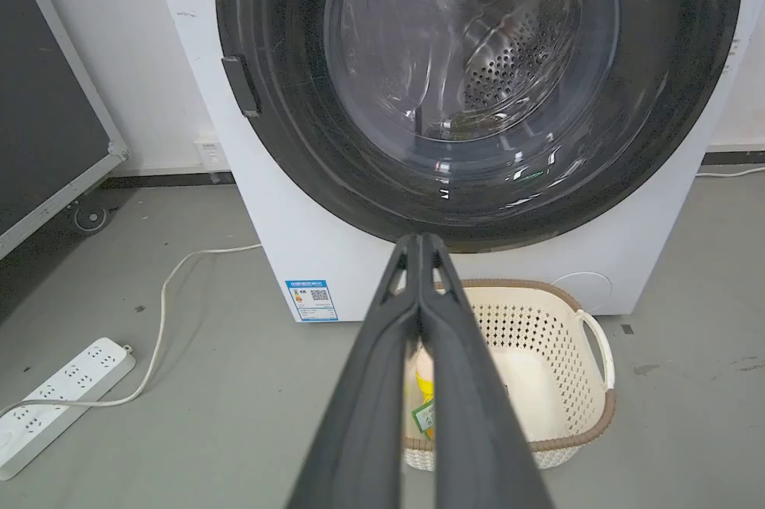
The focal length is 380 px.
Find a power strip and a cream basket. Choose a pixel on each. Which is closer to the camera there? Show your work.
Power strip: at (22, 433), depth ≈ 53.6 cm
Cream basket: at (533, 320), depth ≈ 59.6 cm
Compare the depths: 53.6 < 59.6
Closer: power strip
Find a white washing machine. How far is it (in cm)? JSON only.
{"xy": [472, 100], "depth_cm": 46.2}
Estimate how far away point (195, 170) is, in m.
1.09
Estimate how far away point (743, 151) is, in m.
1.03
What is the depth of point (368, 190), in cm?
45.5
